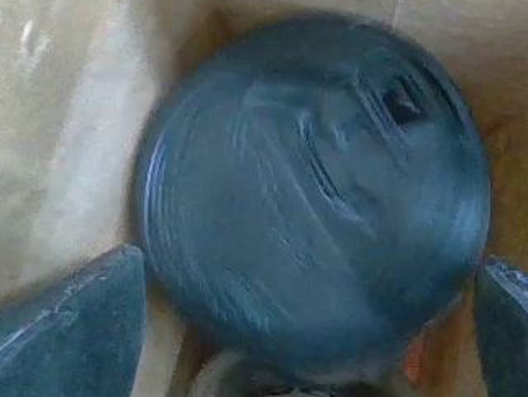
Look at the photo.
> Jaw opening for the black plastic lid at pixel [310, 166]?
7 cm.
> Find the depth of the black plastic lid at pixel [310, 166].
15 cm.
